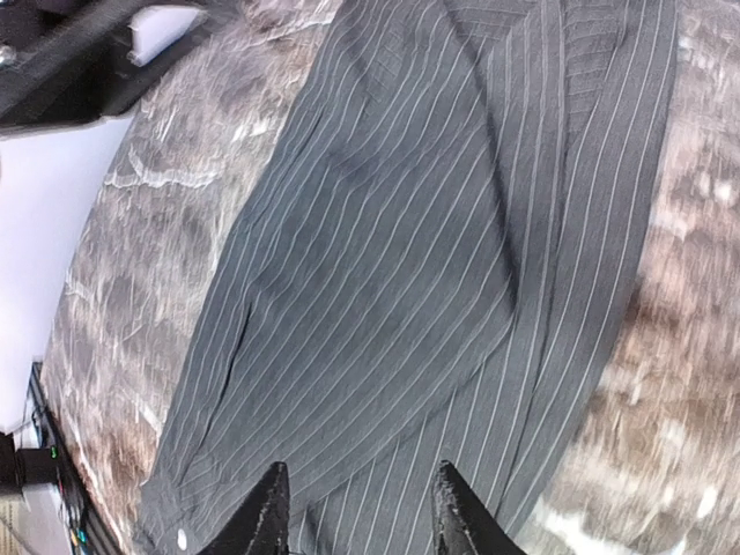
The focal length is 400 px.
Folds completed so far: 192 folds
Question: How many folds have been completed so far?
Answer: 192 folds

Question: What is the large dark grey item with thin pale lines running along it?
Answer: It is a piece of pinstriped fabric that looks like a folded garment.

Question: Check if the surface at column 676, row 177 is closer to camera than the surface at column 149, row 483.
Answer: Yes

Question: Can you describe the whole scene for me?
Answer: A dark grey pinstriped cloth item lies loosely folded on a mottled brown and grey surface that looks like stone. Two dark gripper fingertips show at the bottom edge, and a blurry black object is in the upper left corner. A white area and some dark equipment are visible along the left side.

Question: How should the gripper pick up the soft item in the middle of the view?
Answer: Pinch a raised fold or a free edge gently and lift slowly, so the fabric doesn't slip or bunch up.

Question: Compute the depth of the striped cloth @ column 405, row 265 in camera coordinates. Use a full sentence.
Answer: In camera coordinates, the striped cloth @ column 405, row 265 has a depth of 222 millimetres.

